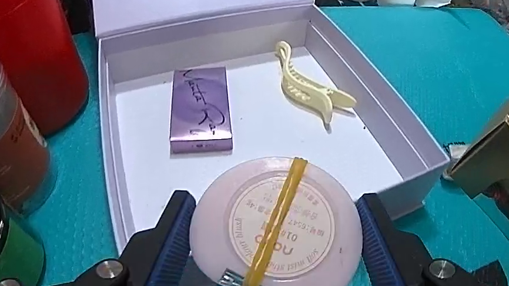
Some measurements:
So how far away from us is the red canister at (10, 6) in this picture?
[A] 21cm
[B] 33cm
A
Compared to 9.9cm, is the small purple case wider?
[A] No
[B] Yes
A
How distant is the small purple case at (200, 125) from the red canister at (10, 6)?
[A] 18cm
[B] 35cm
A
